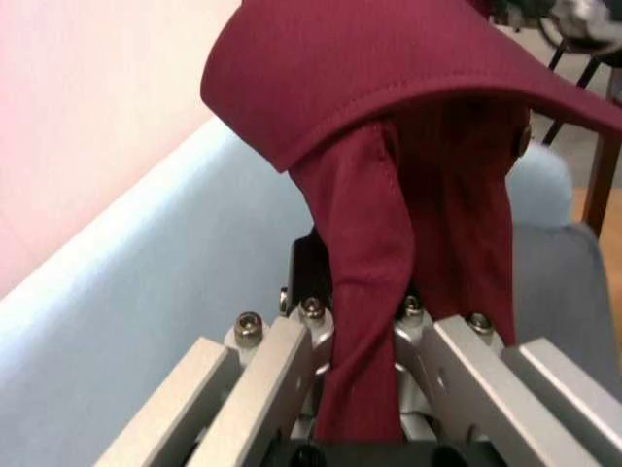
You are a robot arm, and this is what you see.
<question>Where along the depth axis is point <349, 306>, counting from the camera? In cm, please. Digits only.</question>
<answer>10.6</answer>
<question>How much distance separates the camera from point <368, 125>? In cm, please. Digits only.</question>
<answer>10.4</answer>
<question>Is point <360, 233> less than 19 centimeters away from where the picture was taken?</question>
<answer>Yes.</answer>
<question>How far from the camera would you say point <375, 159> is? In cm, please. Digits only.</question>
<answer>10.3</answer>
